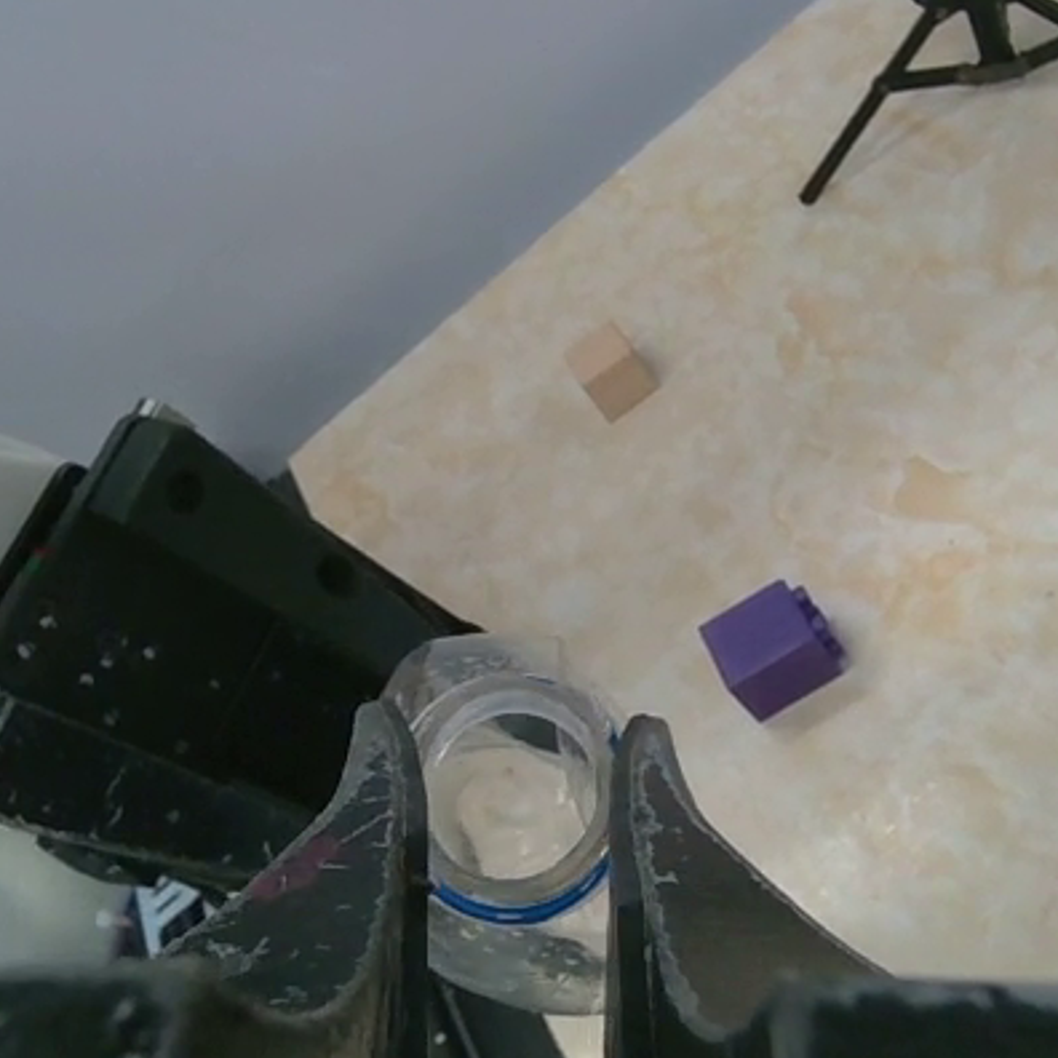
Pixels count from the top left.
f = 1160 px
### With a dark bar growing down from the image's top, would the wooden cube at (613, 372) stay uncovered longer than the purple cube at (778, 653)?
No.

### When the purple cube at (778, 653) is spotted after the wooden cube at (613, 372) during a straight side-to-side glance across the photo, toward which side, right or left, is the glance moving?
Right.

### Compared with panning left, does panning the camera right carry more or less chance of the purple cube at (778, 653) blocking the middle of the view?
More.

